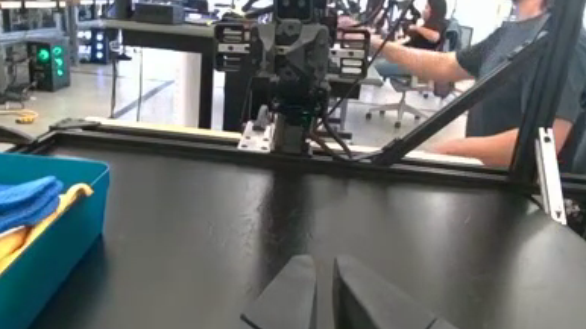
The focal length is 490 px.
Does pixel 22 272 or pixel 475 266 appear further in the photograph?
pixel 475 266

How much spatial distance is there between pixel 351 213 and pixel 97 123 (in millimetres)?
467

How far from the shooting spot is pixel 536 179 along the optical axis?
2.465 feet

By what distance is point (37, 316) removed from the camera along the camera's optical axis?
0.359m

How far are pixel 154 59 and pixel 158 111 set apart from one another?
37.15 inches

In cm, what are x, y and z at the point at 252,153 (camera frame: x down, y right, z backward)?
(-1.5, -6.3, -76.7)

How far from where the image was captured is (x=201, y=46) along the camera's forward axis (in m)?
1.391

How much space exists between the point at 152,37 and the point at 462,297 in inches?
46.74

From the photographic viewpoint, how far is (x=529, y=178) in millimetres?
760

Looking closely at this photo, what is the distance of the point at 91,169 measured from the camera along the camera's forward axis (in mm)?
490

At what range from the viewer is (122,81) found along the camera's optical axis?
4.961 m

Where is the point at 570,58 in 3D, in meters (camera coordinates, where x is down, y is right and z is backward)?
(-0.149, 0.391, -0.712)

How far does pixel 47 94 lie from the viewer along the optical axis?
4.665 metres

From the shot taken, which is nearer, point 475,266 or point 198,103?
point 475,266

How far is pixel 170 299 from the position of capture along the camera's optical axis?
0.401 m

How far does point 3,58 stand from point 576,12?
5063mm

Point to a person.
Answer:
[491, 61]

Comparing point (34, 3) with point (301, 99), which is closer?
point (301, 99)
